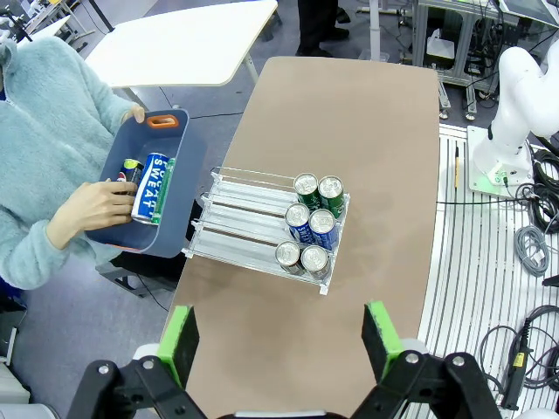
If a pointer landed on the blue can seen at 155,163 when it was meant for the green can seen at 330,187, which direction would correct it, left or right?
Options: right | left
right
From the camera's view, would pushing the blue can seen at 155,163 on its left side make it slide toward the green can seen at 330,187?
Options: yes | no
yes
